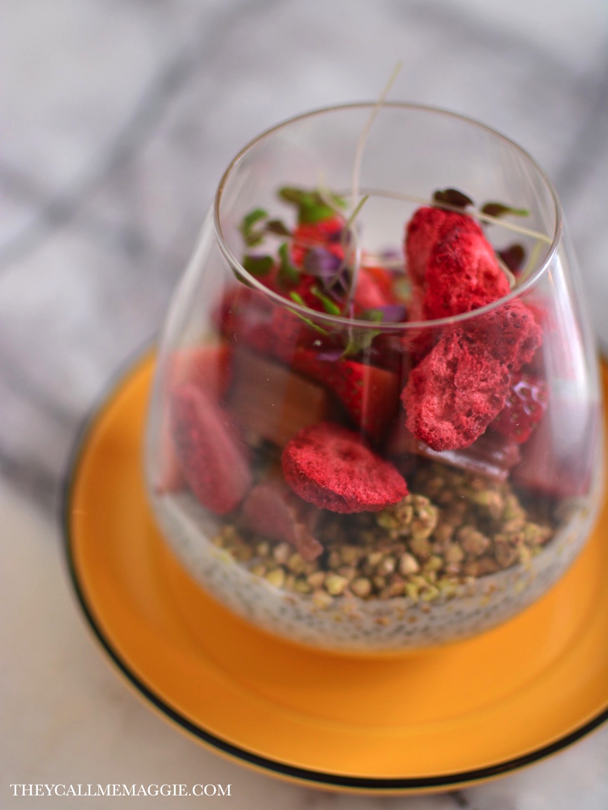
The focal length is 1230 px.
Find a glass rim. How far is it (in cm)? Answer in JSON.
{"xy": [385, 325], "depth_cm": 21.0}
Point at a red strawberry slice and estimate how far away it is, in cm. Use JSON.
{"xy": [207, 449], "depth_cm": 23.9}
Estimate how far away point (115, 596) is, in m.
0.271
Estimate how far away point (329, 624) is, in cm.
23.8
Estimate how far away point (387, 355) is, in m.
0.217
